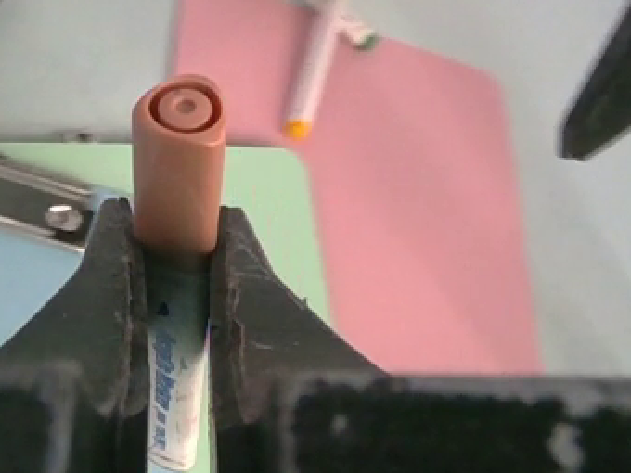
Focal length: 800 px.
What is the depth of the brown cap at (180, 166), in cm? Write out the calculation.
Real span ~ 1.2 cm
Endpoints: (134, 166), (223, 166)
Span in the image = 223 - 134 = 89 px
Depth = focal length * real span / span in the image = 800 * 1.2 / 89 = 10.8 cm
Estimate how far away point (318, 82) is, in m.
0.418
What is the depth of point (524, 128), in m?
0.494
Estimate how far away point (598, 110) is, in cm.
18.0
